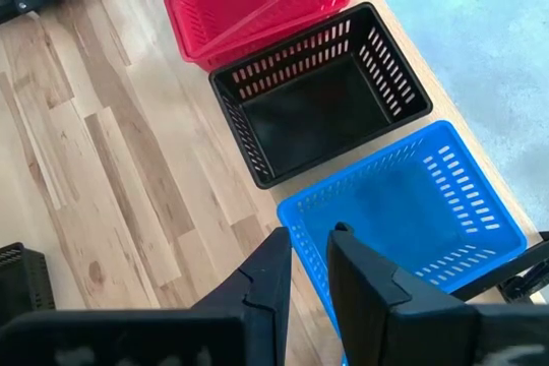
Quick one: is the blue basket at [406, 224] leftward of the tool tip? Return a boolean.
false
How far in the gripper's pointing direction does the blue basket at [406, 224] lie beyond the fingertips? Reply in plain English.
Roughly 0.171m ahead of the tips.
